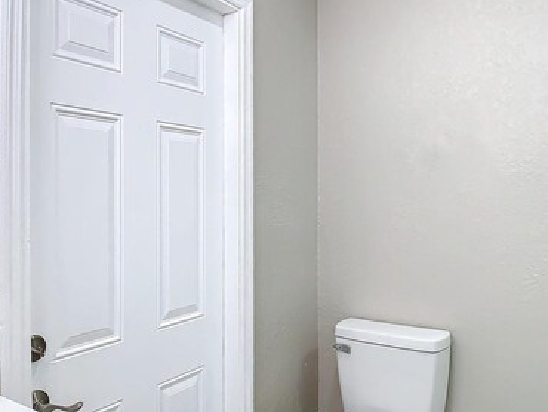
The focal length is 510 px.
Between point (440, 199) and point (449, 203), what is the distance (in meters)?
0.04

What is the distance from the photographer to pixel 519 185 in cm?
183

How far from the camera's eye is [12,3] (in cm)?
106

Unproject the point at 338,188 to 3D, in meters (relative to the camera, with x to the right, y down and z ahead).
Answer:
(0.27, -0.07, 2.18)

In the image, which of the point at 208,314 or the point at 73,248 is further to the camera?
the point at 208,314

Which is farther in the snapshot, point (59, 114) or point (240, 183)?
point (240, 183)

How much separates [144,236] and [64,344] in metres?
0.38

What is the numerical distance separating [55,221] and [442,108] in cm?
144

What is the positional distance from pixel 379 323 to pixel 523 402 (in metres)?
0.56

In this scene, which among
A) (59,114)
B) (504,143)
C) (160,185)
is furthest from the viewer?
(504,143)

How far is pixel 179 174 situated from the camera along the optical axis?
1.63 meters

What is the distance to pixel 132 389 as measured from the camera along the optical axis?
4.83 ft

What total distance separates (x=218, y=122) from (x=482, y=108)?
96 cm

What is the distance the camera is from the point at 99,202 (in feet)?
4.51

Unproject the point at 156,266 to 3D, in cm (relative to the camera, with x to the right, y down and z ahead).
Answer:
(-36, 18, 154)

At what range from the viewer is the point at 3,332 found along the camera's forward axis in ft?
3.38

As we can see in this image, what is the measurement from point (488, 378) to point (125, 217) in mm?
1425

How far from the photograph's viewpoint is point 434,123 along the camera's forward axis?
1977 millimetres

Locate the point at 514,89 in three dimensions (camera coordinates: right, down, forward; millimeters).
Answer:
(850, -411, 1843)

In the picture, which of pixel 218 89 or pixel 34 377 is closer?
pixel 34 377

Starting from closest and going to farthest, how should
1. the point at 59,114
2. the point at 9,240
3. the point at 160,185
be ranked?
the point at 9,240, the point at 59,114, the point at 160,185

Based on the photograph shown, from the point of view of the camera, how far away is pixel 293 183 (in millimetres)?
2060

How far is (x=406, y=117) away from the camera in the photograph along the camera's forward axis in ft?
6.67
